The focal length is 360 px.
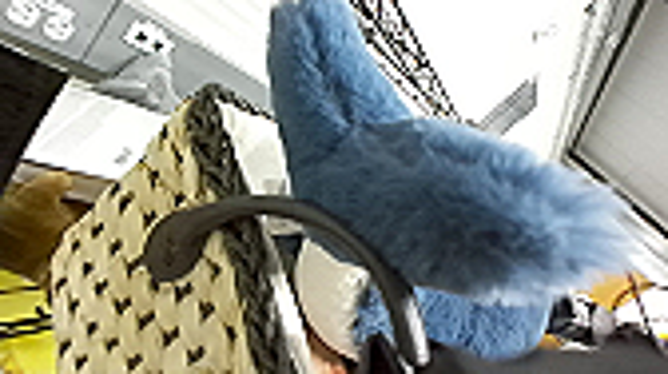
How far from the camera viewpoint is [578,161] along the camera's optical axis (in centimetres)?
361.0

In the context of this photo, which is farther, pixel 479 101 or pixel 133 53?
pixel 479 101

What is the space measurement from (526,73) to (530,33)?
0.281 meters

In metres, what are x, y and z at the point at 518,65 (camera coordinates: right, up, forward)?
(0.790, 0.547, 1.476)

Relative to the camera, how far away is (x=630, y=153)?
2.814 metres

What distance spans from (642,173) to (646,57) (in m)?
1.266

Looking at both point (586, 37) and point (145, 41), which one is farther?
point (586, 37)

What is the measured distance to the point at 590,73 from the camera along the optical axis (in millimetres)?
1966

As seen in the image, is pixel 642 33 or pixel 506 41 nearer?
pixel 506 41

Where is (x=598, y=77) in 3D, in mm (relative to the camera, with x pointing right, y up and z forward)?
(1584, 702, 2081)

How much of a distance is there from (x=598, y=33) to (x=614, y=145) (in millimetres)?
1804

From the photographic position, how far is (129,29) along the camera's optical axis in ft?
1.756

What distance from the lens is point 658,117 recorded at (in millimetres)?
2272

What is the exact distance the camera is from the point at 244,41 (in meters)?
0.706

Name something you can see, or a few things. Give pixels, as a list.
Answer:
- basket (149, 288)
- dark curved handle (272, 208)

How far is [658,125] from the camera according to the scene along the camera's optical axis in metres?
2.325

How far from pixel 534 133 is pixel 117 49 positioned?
251.0 centimetres

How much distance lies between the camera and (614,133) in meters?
2.813
